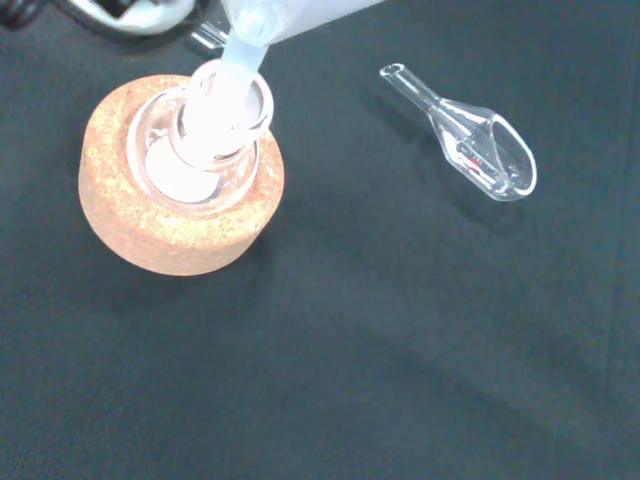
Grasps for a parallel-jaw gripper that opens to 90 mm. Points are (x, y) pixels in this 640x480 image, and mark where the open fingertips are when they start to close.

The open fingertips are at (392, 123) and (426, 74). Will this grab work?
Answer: No

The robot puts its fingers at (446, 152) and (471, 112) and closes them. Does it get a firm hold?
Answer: Yes

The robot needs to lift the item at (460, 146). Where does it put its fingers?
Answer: [[459, 189], [480, 100]]

